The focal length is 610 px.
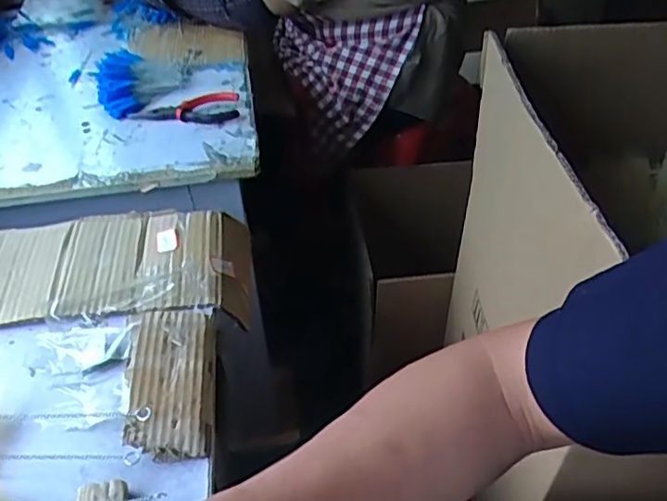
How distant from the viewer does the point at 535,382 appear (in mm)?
335

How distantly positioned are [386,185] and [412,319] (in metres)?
0.339

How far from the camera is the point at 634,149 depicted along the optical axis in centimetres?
102.3

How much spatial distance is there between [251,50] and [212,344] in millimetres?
728

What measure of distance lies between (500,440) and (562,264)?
1.921ft

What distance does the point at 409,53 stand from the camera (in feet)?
3.767

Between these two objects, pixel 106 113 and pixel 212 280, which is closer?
pixel 212 280

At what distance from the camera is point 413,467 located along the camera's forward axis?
0.343 meters

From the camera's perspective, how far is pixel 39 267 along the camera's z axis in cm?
65.7

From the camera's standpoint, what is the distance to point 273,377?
4.017ft

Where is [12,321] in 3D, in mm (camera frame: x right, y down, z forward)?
(-321, 71, 610)

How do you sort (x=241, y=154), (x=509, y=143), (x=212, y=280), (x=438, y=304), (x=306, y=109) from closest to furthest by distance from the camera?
(x=212, y=280) → (x=509, y=143) → (x=241, y=154) → (x=438, y=304) → (x=306, y=109)

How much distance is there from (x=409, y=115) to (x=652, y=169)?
551mm

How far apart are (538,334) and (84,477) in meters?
0.383

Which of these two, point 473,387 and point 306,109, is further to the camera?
point 306,109

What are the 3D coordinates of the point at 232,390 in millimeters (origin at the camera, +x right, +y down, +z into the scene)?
(-198, 275, 1204)

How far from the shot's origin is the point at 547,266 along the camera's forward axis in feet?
2.964

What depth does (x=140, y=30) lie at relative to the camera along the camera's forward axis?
1.121 meters

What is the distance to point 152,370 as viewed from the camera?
553 millimetres

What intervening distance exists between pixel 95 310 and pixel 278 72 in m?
0.689

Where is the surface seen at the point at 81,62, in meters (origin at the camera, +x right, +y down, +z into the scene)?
(-0.437, -0.326, 1.061)

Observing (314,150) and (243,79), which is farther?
(314,150)

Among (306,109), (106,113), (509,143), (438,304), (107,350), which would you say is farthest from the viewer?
(306,109)
